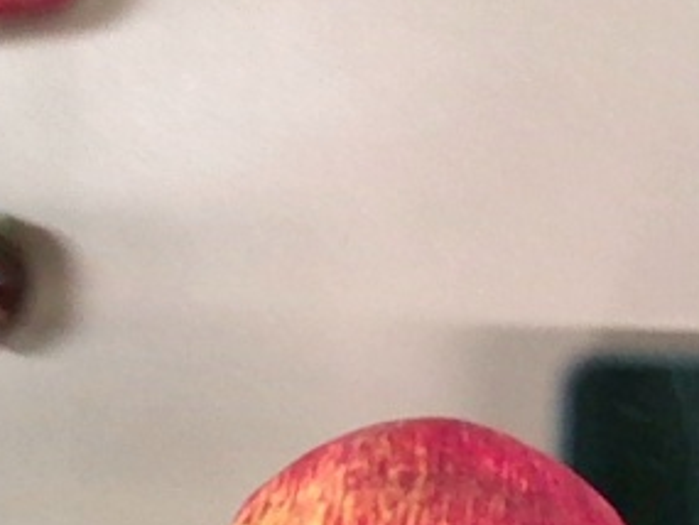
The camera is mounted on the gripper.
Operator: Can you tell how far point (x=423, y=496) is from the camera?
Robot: approx. 13.1cm
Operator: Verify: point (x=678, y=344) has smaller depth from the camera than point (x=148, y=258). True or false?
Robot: true
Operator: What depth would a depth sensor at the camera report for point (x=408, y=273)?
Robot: approx. 41.8cm
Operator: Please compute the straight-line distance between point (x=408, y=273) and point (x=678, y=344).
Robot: approx. 12.0cm
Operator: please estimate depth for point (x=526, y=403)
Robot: approx. 40.9cm
